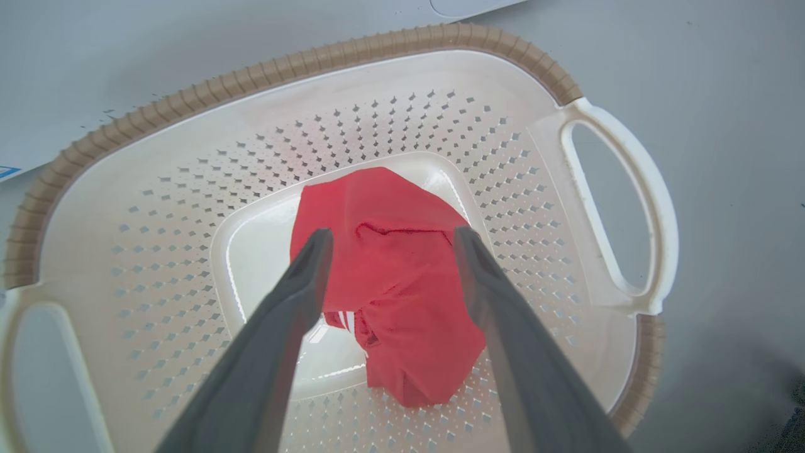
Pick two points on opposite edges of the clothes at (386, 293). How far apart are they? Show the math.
Physical size ≈ 18.1 cm
Edges: (368, 168), (403, 405)
Size in the image = √((403 − 368)² + (405 − 168)²) = 240 px
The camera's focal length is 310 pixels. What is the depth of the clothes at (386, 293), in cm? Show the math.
Distance from the camera = focal length × physical size / size in the image = 310 × 18.1 / 240 = 23.4 cm
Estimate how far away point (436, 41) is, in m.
0.159
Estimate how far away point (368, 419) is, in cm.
23.7
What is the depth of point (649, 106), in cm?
33.3
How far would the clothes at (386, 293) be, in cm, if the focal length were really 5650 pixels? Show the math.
Distance from the camera = focal length × physical size / size in the image = 5650 × 18.1 / 240 = 426.1 cm
